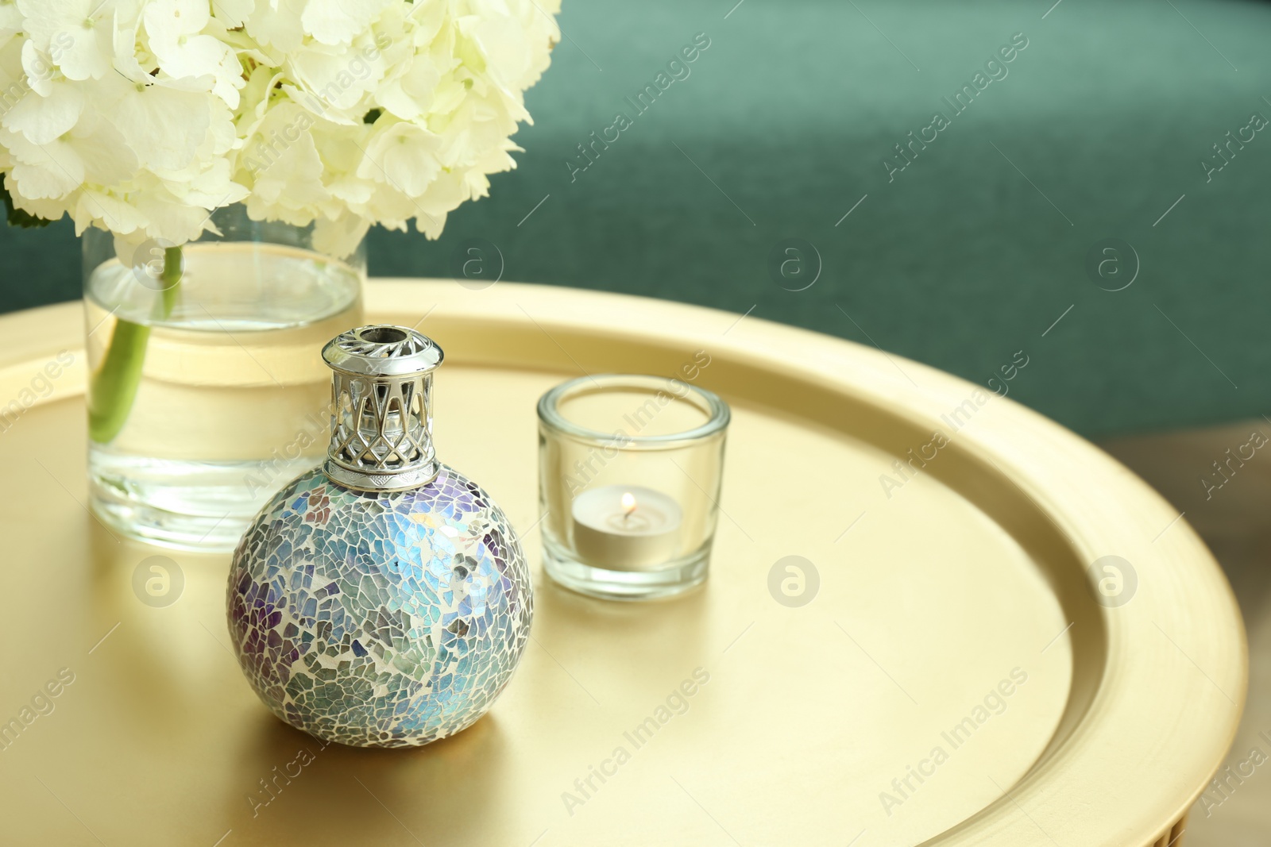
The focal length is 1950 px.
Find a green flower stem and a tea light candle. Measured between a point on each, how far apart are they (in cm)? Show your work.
Green flower stem: at (126, 361), depth ≈ 69.6 cm
Tea light candle: at (626, 527), depth ≈ 70.0 cm
Offset in the image plane ≈ 18.8 cm
Depth offset = 70.0 - 69.6 = 0.4 cm
Total distance = √(offset in the image plane² + depth offset²) = √(18.8² + 0.4²) = 18.8 cm
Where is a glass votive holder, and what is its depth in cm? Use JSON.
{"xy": [631, 483], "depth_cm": 70.5}
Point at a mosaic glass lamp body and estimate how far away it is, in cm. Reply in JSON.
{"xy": [379, 571], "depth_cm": 57.3}
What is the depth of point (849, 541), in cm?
75.6
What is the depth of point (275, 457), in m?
0.703
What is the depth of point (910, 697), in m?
0.662
